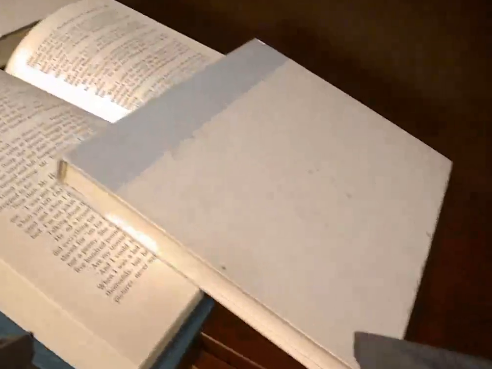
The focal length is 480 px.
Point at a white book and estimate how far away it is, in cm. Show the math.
Pixel: (288, 200)
Endpoints: (155, 99), (416, 292)
Apparent span = √((416 − 155)² + (292 − 99)²) = 325 px
Physical span ≈ 19.6 cm
Depth = focal length × physical span / apparent span = 480 × 19.6 / 325 = 28.9 cm
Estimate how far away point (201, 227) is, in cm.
24.2
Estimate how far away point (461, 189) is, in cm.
38.5
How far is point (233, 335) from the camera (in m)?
0.251
